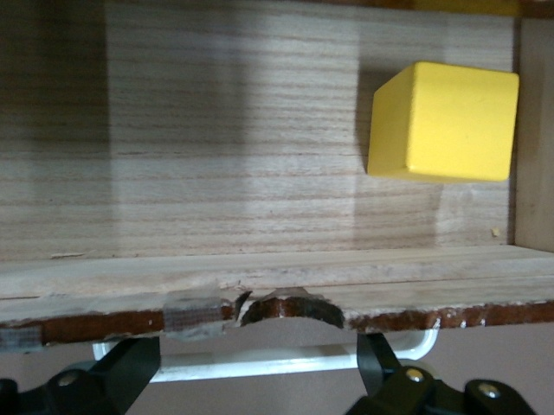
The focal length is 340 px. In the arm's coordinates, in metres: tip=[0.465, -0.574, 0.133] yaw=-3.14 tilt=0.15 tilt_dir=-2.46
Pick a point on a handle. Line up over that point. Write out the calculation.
Handle: pixel (260, 363)
Where the gripper would land: (255, 319)
Gap right in the picture ≈ 0.001 m
Gap up in the picture ≈ -0.018 m
Picture right, in the arm's axes = (cos(yaw), sin(yaw)) = (cos(-3.14), sin(-3.14)) = (-1.000, -0.002)
Picture up, in the arm's axes = (-sin(yaw), cos(yaw)) = (0.002, -1.000)
Move = gap right × picture right + gap up × picture up = 0.001 × (-1.000, -0.002) + (-0.018) × (0.002, -1.000) = (-0.001, 0.018) m
Goal = tip + move = (0.465, -0.574) + (-0.001, 0.018) = (0.464, -0.556) m
Length of the move = √((-0.001)² + 0.018²) = 0.018 m
Lined up before moving (within 0.02 m)? 0.018 < 0.02, so yes
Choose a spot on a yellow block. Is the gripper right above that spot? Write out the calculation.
Yellow block: pixel (444, 121)
Where the gripper would land: (255, 319)
Gap right in the picture ≈ 0.083 m
Gap up in the picture ≈ 0.101 m
Picture right, in the arm's axes = (cos(yaw), sin(yaw)) = (cos(-3.14), sin(-3.14)) = (-1.000, -0.002)
Picture up, in the arm's axes = (-sin(yaw), cos(yaw)) = (0.002, -1.000)
Move = gap right × picture right + gap up × picture up = 0.083 × (-1.000, -0.002) + 0.101 × (0.002, -1.000) = (-0.083, -0.101) m
Goal = tip + move = (0.465, -0.574) + (-0.083, -0.101) = (0.382, -0.675) m
Length of the move = √((-0.083)² + (-0.101)²) = 0.131 m
Lined up (within 0.02 m)? 0.131 ≥ 0.02, so no
